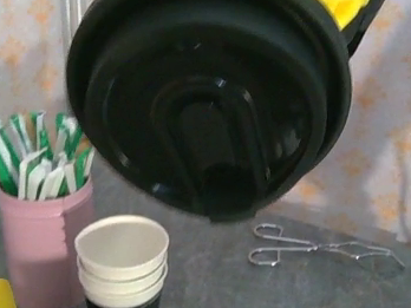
Seen from the gripper's frame, the fingertips reach the black lid at x=203, y=87 by moving 1 cm to the left, 3 cm up and 5 cm forward.
